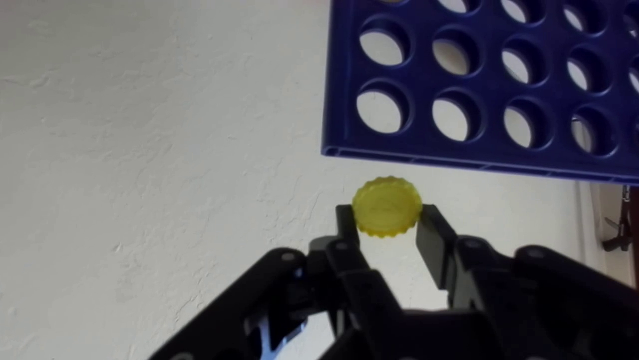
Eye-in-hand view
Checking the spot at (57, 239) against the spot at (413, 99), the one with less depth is the spot at (413, 99).
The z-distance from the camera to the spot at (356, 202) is 160 mm.
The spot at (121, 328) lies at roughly 224 mm from the camera.
